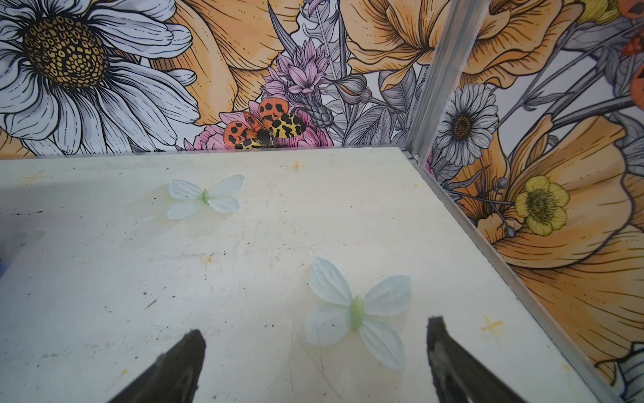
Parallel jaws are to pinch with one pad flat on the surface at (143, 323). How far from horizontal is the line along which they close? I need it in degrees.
90°
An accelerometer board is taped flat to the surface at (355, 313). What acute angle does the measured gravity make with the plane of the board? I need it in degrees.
89°
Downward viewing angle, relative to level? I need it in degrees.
40°
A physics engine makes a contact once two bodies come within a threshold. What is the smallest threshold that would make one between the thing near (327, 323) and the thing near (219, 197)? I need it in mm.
128 mm
